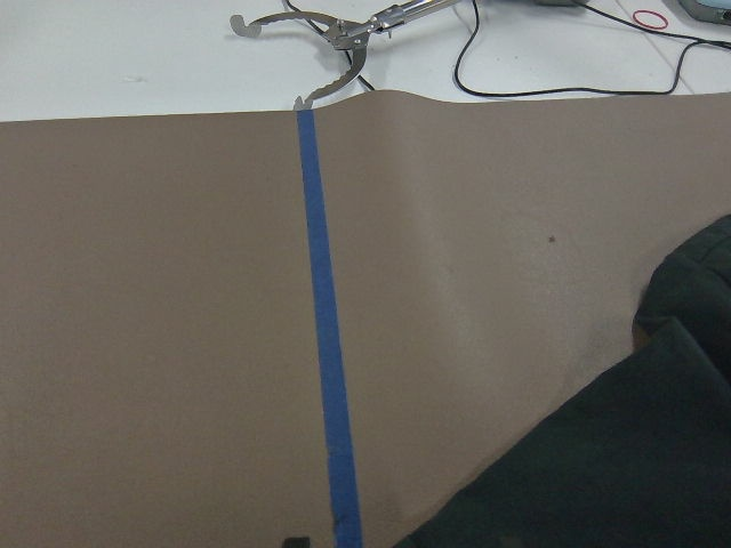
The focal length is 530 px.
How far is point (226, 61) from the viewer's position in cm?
53.5

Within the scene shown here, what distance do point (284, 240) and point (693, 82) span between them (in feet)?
1.722

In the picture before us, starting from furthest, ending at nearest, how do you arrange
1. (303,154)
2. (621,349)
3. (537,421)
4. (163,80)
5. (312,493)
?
(163,80) > (303,154) > (621,349) > (537,421) > (312,493)

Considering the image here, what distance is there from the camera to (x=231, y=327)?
0.235 metres

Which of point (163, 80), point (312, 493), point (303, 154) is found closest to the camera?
point (312, 493)

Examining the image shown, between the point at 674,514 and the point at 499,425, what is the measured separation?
0.068m

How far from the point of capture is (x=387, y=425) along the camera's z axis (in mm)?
212

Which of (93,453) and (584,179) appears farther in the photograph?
(584,179)

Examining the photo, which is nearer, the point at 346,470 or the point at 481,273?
the point at 346,470

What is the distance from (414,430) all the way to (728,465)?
0.398ft

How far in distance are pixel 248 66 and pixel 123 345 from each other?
387 millimetres

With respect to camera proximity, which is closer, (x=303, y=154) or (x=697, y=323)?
(x=697, y=323)

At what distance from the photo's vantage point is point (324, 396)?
0.716ft

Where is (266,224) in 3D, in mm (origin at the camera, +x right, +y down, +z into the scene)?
(-51, -27, 272)

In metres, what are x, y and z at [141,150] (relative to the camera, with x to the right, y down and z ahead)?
(-0.127, -0.072, 0.300)

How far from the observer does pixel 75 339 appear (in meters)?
0.228

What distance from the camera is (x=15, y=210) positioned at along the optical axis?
0.269m

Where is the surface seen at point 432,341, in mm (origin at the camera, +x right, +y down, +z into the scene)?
(29, 29, 236)

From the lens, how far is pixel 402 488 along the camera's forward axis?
0.652ft

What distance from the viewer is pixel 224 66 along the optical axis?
0.528 m

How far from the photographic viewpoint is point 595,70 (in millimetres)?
567

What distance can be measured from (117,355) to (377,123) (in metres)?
0.194
